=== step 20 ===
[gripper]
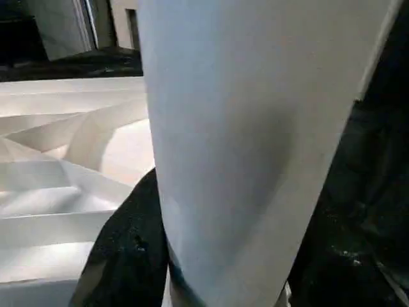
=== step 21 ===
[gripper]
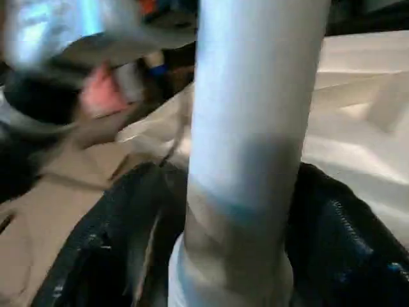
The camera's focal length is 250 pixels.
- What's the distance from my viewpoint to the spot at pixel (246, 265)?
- around 7.4cm
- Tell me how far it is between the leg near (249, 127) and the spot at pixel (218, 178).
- around 1.6cm
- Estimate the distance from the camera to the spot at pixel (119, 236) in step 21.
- around 6.5cm
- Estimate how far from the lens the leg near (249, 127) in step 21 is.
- around 6.2cm
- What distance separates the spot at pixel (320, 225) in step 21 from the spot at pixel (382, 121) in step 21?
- around 28.5cm
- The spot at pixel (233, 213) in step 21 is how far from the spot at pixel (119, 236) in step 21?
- around 3.1cm
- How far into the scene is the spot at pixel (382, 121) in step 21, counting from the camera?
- around 29.2cm
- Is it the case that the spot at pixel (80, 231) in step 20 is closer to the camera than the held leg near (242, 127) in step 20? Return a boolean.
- false
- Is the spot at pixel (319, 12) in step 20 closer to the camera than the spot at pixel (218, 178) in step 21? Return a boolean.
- true
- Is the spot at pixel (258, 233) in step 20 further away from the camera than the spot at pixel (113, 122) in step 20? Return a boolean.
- false
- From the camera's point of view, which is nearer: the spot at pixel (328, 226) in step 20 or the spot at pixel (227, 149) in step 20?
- the spot at pixel (227, 149) in step 20
